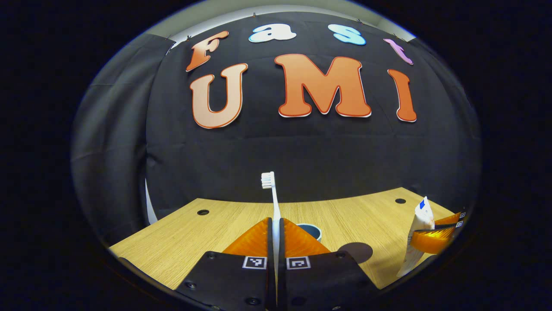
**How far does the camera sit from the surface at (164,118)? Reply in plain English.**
52.1 cm from the camera.

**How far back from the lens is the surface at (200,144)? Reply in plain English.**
About 56.0 cm from the camera.

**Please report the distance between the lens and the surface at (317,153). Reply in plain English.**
Roughly 51.1 cm.

